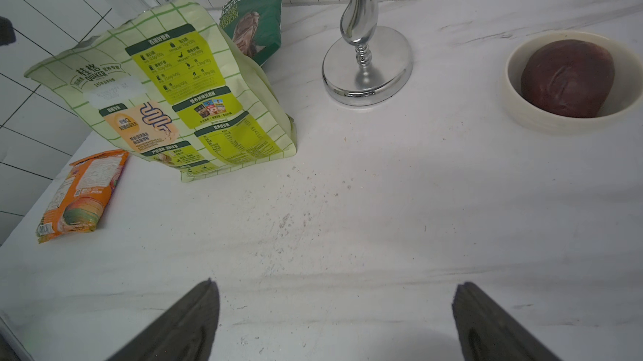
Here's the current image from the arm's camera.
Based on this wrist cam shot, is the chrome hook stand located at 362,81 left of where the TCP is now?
no

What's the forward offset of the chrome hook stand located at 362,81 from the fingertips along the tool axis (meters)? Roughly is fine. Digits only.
0.33

